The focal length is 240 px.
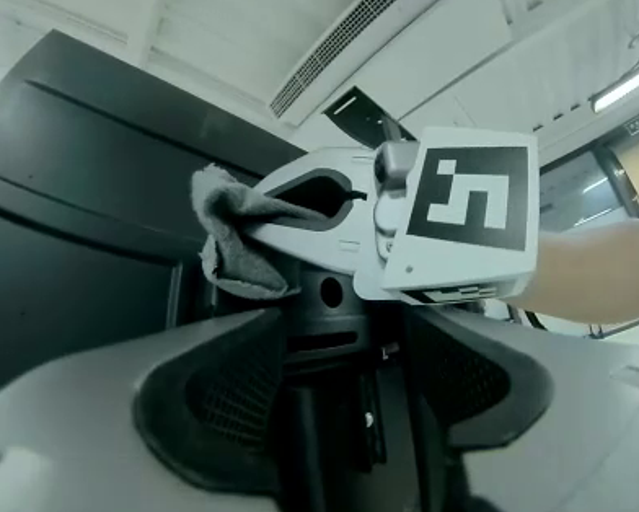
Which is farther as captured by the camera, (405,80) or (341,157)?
(405,80)

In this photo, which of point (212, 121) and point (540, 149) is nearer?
point (212, 121)

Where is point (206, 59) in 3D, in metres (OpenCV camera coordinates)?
(-0.790, -1.222, 1.216)

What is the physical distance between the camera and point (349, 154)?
162 mm

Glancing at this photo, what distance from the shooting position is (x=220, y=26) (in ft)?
3.307

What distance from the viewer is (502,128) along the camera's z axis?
1938 mm

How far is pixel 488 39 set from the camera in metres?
0.808

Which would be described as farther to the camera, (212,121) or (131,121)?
(212,121)

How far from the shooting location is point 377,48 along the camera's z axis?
959 millimetres

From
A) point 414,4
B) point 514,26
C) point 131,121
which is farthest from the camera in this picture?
point 514,26

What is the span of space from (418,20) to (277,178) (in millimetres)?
1311

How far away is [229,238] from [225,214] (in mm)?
16

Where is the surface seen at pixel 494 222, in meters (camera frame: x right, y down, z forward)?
(0.070, -0.010, 0.084)

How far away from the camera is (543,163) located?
219.5 cm

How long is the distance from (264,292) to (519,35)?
2008mm

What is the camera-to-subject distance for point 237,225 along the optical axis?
178 mm

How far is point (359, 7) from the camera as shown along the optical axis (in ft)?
2.531

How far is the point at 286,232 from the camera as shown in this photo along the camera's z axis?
0.167m

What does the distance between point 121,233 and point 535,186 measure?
0.304 m

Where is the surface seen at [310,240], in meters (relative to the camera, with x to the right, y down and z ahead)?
(-0.006, -0.010, 0.161)

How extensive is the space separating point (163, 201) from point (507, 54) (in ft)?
6.463

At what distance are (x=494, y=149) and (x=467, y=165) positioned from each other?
0.052ft

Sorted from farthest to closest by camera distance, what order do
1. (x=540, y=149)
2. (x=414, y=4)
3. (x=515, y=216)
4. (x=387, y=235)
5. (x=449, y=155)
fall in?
(x=540, y=149) → (x=414, y=4) → (x=387, y=235) → (x=449, y=155) → (x=515, y=216)
